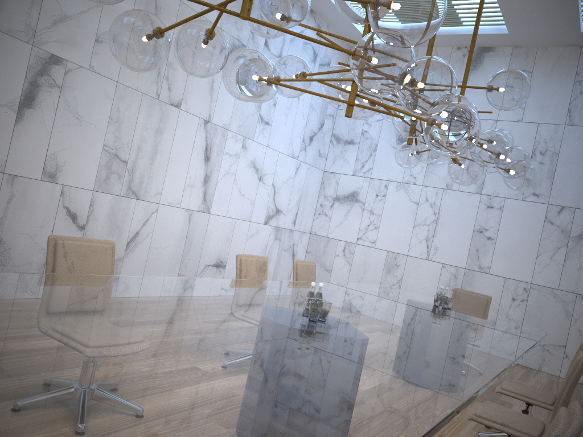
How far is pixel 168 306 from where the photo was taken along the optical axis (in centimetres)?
249

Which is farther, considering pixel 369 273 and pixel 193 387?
pixel 369 273

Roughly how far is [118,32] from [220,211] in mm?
5316

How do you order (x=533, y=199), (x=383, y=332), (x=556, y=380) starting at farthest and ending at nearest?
(x=533, y=199) → (x=556, y=380) → (x=383, y=332)

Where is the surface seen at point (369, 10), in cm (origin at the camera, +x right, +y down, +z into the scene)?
(29, -76, 185)

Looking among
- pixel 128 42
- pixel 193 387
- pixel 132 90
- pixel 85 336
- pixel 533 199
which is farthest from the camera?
pixel 533 199

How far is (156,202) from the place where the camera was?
6453mm

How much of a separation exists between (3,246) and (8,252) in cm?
9

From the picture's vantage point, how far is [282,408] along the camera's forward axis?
58.1 inches

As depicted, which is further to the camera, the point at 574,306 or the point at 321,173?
the point at 321,173

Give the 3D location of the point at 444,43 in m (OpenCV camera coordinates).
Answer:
(2.66, -3.05, 8.79)

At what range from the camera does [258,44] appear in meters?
7.58

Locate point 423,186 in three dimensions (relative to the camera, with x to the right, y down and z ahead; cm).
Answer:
(230, -55, 883)

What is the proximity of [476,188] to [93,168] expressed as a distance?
5938 millimetres

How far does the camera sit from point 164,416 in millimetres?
1251

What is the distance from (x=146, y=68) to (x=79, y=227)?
3.71 meters

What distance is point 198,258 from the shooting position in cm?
730

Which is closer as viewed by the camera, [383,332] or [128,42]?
[128,42]

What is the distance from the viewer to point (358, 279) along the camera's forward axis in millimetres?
9243

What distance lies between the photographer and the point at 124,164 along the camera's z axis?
5.94 m

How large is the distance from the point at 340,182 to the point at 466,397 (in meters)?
7.78

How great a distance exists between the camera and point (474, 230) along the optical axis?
829 centimetres

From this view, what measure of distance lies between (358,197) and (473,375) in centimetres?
709
